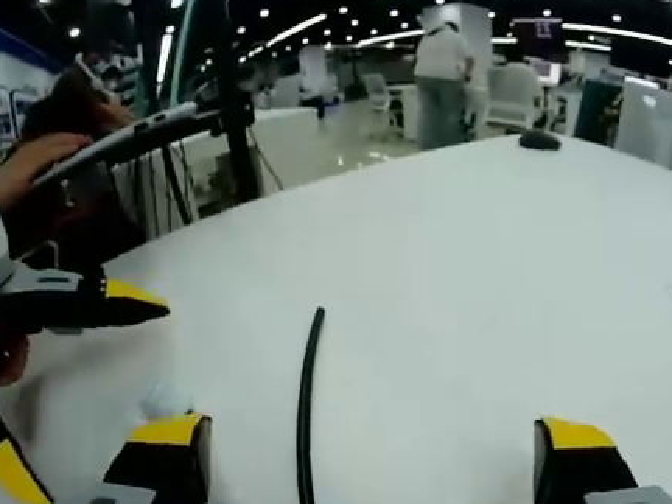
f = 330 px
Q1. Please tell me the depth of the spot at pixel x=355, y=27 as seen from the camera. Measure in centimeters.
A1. It's 402.7 centimeters away.

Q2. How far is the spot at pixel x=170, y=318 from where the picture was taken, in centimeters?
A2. Roughly 24.7 centimeters.

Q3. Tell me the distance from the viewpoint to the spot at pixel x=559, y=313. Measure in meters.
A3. Depth: 0.188 meters.

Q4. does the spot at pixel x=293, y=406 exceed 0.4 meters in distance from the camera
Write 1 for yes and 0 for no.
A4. 0

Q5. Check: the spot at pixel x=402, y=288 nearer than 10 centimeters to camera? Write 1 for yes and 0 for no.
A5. 0

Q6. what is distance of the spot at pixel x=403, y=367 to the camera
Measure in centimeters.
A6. The spot at pixel x=403, y=367 sits about 17.7 centimeters away.

